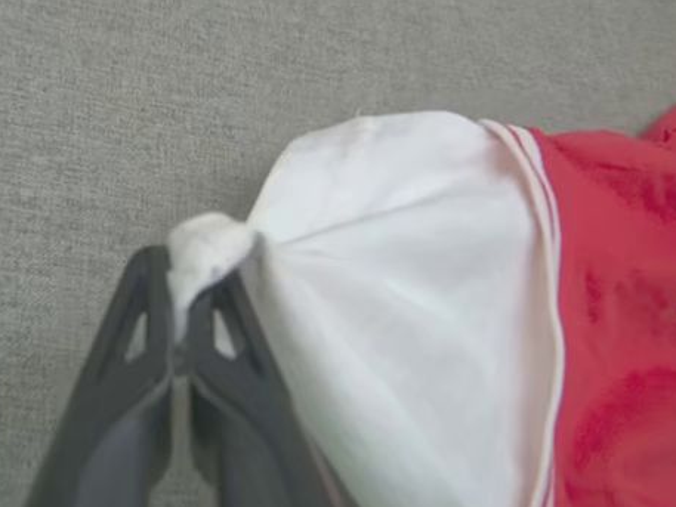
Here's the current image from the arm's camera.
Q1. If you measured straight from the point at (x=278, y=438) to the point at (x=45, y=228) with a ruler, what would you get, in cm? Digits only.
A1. 11

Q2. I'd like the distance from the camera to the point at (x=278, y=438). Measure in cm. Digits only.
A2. 7

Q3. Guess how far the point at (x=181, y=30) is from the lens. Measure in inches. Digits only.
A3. 8

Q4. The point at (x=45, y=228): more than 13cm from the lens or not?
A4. yes

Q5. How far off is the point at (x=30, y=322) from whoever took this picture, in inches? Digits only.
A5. 6

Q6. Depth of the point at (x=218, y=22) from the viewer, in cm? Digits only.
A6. 21

